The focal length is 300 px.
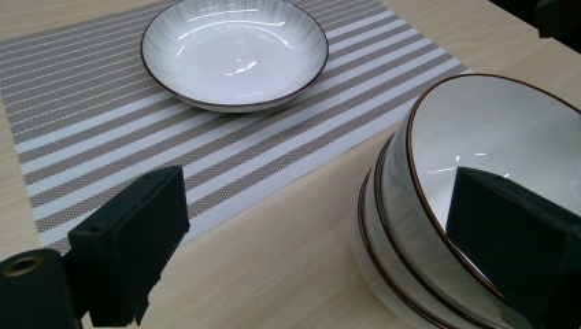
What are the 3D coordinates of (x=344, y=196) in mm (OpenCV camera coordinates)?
(45, 26, 246)

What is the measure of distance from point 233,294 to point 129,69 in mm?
248

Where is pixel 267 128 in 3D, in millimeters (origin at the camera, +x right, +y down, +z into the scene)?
(-21, -34, 277)

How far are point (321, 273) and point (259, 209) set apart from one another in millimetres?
67

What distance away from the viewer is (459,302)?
113mm

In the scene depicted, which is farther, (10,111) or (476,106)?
(10,111)

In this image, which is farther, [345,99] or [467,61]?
[467,61]

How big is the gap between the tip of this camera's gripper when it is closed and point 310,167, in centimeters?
14.5

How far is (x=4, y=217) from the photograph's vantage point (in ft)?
0.699

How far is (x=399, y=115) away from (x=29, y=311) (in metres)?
0.306

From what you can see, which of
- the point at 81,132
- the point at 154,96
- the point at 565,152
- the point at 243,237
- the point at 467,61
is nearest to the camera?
the point at 565,152

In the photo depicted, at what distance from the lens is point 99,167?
241mm

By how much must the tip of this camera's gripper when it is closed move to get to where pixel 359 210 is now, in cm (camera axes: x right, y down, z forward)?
(3.1, 1.9, 6.0)

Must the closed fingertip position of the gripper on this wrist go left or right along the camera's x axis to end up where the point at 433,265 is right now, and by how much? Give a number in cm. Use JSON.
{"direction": "right", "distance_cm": 4.5}

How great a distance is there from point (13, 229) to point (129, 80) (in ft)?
0.526

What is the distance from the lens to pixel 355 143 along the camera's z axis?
0.908 feet

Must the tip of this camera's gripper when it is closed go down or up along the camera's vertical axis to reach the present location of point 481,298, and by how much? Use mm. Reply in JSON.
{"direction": "down", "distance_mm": 38}

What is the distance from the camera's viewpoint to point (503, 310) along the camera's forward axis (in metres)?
0.096

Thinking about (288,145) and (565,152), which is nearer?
(565,152)

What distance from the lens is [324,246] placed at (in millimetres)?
222

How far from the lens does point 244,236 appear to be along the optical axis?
221 millimetres

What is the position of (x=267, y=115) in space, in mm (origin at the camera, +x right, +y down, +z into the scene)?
(-22, -47, 285)

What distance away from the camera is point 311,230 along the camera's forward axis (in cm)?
22.8

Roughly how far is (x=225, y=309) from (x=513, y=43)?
1.544ft

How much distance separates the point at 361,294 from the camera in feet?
0.676

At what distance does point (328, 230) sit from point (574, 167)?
5.84 inches

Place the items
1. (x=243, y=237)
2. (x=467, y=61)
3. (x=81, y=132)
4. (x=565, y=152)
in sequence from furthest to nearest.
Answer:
(x=467, y=61)
(x=81, y=132)
(x=243, y=237)
(x=565, y=152)
